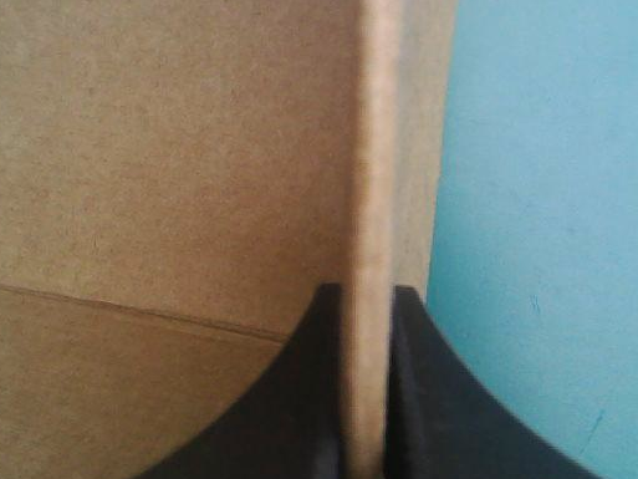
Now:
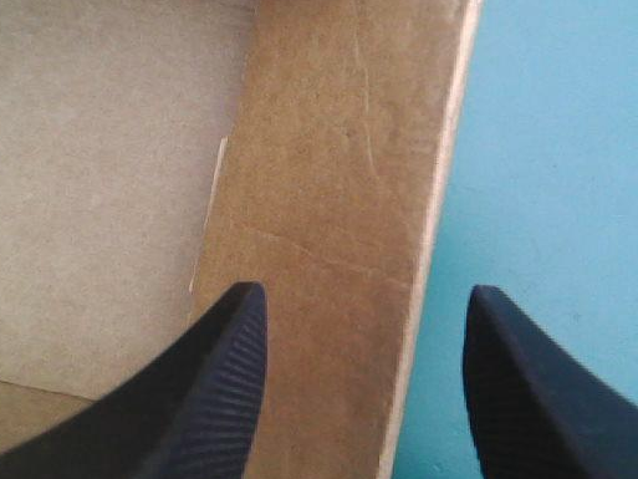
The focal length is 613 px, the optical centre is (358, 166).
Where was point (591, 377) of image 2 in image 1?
on the gripper
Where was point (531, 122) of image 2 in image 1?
[554, 64]
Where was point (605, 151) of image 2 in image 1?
[621, 88]
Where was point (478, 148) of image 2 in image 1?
[506, 87]
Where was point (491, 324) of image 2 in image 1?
on the gripper
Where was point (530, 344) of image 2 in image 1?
on the gripper
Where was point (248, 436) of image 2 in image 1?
on the gripper
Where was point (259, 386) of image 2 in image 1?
on the gripper
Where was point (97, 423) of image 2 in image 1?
on the gripper
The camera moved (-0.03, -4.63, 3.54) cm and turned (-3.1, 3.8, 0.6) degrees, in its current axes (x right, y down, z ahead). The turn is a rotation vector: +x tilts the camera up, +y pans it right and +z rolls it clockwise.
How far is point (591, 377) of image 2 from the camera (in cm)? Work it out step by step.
Match in image 1: it moves with the camera, so can't triangulate
Estimated depth ≈ 8.7 cm
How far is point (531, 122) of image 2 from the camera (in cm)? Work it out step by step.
Match in image 1: (554, 64)
Lens distortion: small
Without the rotation = (554, 64) rotated by (3.1, -3.8, -0.6) degrees = (511, 30)
Disparity in y = 30 − 122 = -92 px
Pixels from centre = 30 − 166 = -136 px
Depth = (focal length × move down − pixels from centre × move ahead) ÷ disparity = (613 × (-4.63) − (-136) × 3.54) ÷ (-92) = (-2838.19 − (-481.44)) ÷ (-92) = -2356.75 ÷ (-92) = 25.6 cm
